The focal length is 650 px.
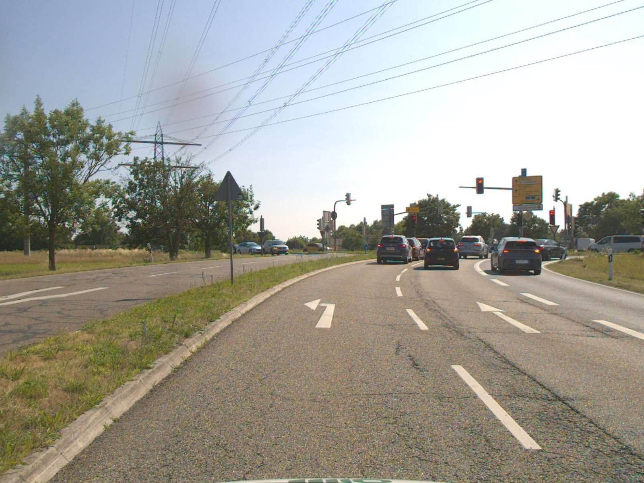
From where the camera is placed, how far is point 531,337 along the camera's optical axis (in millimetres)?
9930

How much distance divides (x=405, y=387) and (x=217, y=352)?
275cm

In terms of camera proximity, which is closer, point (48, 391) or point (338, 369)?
point (48, 391)

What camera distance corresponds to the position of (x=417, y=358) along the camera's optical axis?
8237mm

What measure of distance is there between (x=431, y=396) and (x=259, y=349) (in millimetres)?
2958

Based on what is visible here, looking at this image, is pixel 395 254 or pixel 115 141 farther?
pixel 395 254

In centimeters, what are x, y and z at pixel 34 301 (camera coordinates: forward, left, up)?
(1428, 638, -127)

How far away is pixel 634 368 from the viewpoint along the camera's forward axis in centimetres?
778

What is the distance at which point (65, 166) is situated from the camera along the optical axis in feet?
86.2

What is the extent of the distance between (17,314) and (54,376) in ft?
22.5

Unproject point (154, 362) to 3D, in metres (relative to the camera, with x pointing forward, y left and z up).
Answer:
(7.02, 1.82, -1.25)

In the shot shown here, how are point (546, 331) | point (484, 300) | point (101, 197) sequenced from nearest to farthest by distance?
point (546, 331) → point (484, 300) → point (101, 197)

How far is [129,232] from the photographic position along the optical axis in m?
42.4

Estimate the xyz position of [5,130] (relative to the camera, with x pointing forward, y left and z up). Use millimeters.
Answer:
(27135, 13385, 4477)

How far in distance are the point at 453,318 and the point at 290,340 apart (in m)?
4.07

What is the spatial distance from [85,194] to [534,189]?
3877 cm

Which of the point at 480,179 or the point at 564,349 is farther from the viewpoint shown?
the point at 480,179

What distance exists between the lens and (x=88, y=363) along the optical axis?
6.65 meters

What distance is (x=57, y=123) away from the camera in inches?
1063

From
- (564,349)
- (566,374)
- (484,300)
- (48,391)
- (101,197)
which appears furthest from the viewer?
(101,197)

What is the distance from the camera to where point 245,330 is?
1027 cm

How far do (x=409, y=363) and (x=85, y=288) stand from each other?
12079mm

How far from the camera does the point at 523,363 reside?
8127 mm
